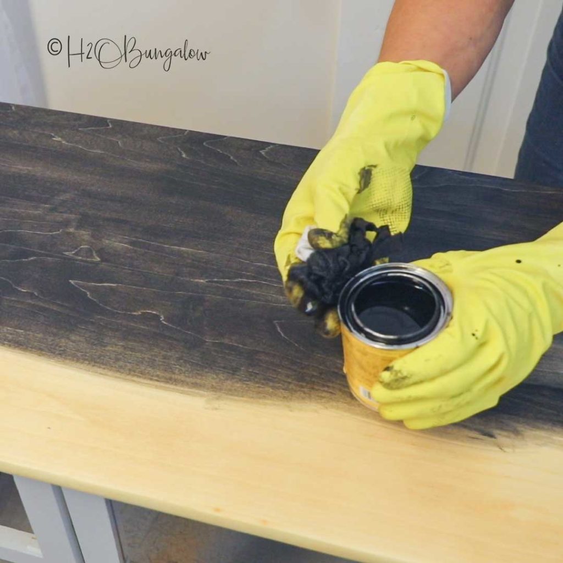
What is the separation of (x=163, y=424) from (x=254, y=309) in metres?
0.18

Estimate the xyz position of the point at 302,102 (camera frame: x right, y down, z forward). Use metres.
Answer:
(0.06, -0.47, 1.72)

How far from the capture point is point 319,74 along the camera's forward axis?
1.65 metres

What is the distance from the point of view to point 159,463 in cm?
61

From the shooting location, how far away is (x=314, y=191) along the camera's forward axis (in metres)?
0.72

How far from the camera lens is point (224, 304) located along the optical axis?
758 millimetres

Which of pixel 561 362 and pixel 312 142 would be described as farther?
pixel 312 142

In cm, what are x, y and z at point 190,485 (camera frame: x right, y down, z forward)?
(-8, 19, 60)

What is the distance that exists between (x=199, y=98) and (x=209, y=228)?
1.01m

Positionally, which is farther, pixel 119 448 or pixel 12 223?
pixel 12 223

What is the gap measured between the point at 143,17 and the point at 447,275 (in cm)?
126

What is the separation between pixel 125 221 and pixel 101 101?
109cm

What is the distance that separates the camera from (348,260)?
2.06 feet

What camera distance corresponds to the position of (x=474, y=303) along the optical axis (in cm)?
60

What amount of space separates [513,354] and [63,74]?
156 cm

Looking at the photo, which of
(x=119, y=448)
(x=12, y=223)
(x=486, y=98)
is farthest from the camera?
(x=486, y=98)

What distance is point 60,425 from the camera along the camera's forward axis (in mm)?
644

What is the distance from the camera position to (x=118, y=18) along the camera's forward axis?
64.0 inches

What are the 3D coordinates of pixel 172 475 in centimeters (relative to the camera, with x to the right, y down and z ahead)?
(-10, 18, 61)

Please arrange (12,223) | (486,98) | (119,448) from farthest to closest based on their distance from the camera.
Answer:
1. (486,98)
2. (12,223)
3. (119,448)

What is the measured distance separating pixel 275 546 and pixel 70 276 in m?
0.53

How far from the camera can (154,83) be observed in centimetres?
176
